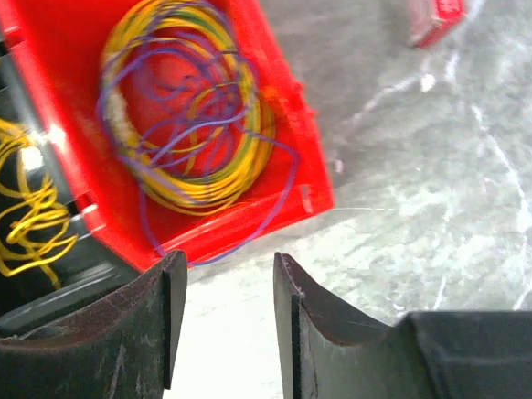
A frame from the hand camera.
Question: In the picture, would the adjoining red bin seen at [56, 28] be moved right or left to get to the small red-and-white box seen at [427, 33]?
Answer: right

Question: With a forward move of 26 centimeters, do the fingertips end up beyond where they'd be level with the adjoining red bin seen at [56, 28]? (yes/no)
Answer: Yes

Question: In the direction the gripper is pointing, would moving 10 centimeters take the fingertips beyond the small red-and-white box seen at [427, 33]? (yes/no)
Answer: No

